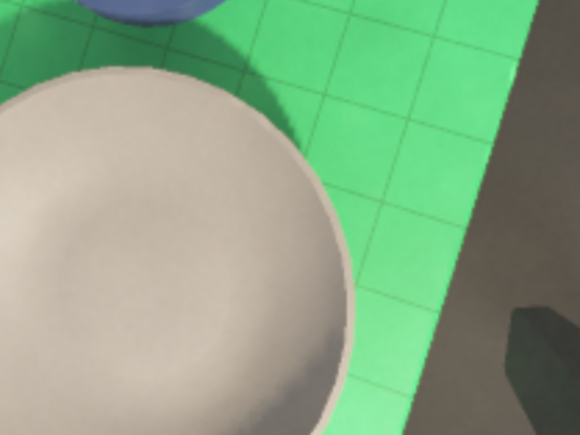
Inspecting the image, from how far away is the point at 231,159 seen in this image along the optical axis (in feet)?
0.968

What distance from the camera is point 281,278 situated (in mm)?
301

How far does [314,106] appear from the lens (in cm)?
30.8

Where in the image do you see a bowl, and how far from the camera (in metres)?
(131, 303), 0.314 metres

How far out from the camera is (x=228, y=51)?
0.310 m

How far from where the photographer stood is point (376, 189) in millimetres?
308

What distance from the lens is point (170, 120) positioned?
292mm
